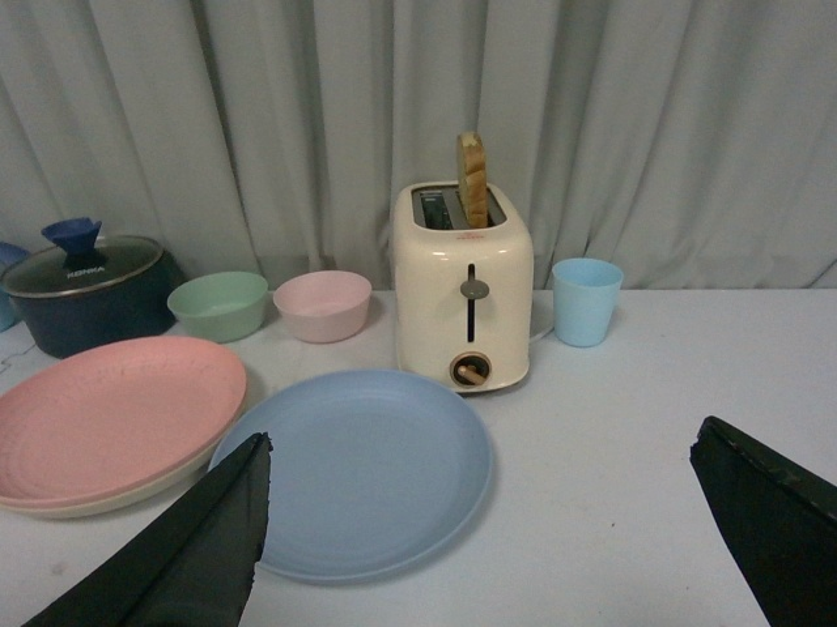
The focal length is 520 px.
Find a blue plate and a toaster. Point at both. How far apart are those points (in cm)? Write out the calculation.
Blue plate: pixel (382, 460), depth ≈ 44.0 cm
Toaster: pixel (463, 277), depth ≈ 44.7 cm
Gap across the image ≈ 17.0 cm
Depth gap = 44.7 − 44.0 = 0.7 cm
Distance = √(gap across the image² + depth gap²) = √(17.0² + 0.7²) = 17.0 cm
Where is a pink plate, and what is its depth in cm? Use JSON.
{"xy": [118, 421], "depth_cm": 48.8}
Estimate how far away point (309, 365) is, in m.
0.575
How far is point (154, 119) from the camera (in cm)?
57.1
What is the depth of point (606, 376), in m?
0.548
